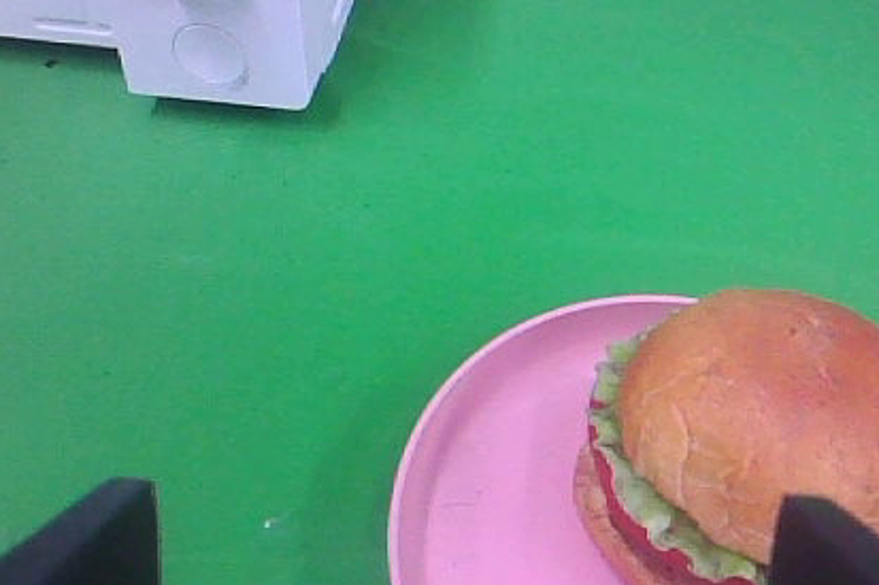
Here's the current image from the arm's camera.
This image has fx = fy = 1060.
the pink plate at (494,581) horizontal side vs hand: Right
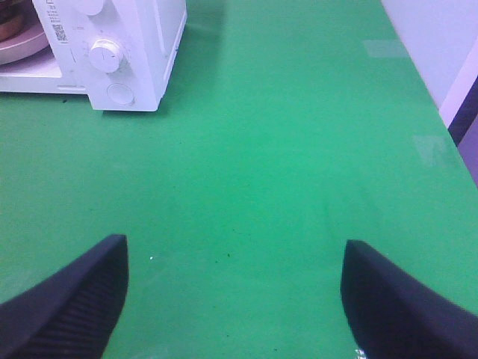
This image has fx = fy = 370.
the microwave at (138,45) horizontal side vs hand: Left
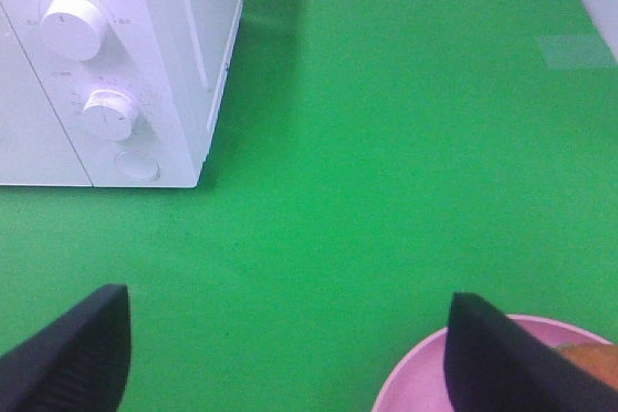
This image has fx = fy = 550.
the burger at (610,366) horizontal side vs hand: Right
